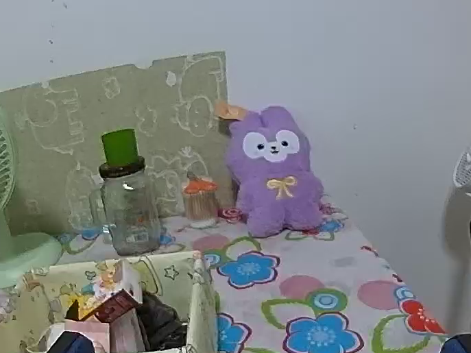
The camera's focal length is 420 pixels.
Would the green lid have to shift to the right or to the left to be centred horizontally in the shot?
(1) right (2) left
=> 1
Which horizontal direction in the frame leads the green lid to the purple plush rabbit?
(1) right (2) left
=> 1
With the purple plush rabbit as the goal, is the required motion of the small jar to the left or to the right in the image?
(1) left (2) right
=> 2
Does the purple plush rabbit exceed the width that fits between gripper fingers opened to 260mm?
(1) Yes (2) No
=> 2
